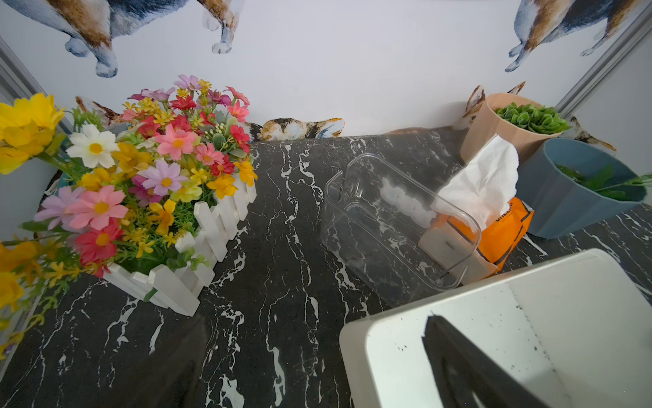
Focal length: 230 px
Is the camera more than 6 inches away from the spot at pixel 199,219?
yes

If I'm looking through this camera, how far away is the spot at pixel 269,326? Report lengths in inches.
Looks like 11.5 inches.

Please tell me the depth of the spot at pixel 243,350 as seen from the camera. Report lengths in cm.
27.5 centimetres from the camera.

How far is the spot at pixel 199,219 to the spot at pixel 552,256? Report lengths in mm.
I'd say 564 millimetres.

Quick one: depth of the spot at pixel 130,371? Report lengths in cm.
Looks like 25.4 centimetres.

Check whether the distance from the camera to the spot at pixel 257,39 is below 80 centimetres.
yes

